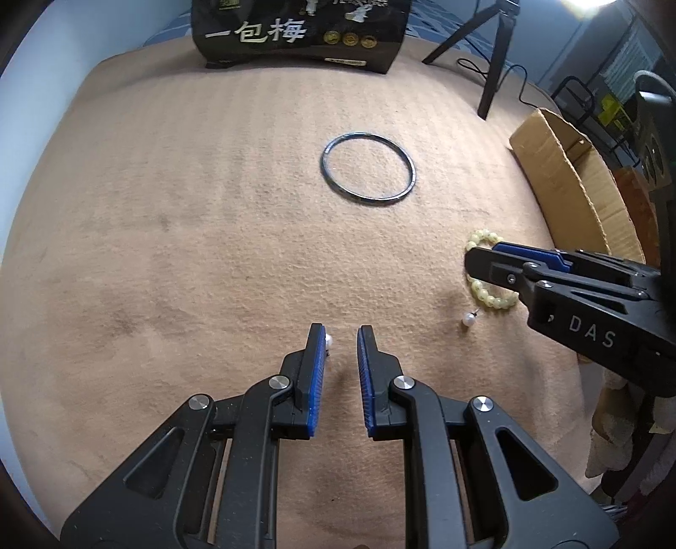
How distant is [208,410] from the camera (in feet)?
0.20

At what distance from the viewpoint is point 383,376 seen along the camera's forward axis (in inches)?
3.23

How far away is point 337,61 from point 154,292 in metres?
0.29

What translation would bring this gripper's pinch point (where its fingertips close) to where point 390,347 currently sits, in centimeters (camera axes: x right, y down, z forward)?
(2.9, 1.1, 1.1)

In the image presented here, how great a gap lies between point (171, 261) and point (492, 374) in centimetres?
22.1

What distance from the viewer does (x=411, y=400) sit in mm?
68

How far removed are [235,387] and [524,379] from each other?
0.647 feet

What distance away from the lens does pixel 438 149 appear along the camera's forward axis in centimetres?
20.5

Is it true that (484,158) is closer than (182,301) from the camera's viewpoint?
No

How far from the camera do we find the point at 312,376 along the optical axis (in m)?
0.08

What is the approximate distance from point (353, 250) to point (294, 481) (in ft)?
0.47

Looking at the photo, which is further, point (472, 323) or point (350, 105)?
point (350, 105)

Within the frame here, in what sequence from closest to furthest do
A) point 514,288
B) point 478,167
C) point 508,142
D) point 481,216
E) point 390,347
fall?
1. point 514,288
2. point 390,347
3. point 481,216
4. point 478,167
5. point 508,142

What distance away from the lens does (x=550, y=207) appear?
18.8cm

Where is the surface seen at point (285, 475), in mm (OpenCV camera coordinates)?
(-30, 117, 108)

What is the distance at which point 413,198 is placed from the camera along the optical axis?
0.18 meters

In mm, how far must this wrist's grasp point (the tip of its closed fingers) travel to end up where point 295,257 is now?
51

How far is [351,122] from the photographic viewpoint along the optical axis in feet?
0.65

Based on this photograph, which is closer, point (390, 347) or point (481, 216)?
point (390, 347)

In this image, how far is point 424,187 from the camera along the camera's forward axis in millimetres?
185

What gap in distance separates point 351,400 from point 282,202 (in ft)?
0.42

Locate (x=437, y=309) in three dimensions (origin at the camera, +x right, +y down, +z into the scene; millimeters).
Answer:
(62, 27, 153)

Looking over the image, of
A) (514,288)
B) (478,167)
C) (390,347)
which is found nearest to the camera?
(514,288)

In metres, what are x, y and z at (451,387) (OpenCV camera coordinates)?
(0.070, 0.075, 0.137)

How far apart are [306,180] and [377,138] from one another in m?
0.08

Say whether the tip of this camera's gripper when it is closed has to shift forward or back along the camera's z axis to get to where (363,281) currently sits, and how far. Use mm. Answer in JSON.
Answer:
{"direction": "forward", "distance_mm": 22}

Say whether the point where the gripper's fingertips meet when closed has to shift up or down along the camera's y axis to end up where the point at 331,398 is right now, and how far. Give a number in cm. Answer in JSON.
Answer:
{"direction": "down", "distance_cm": 3.6}
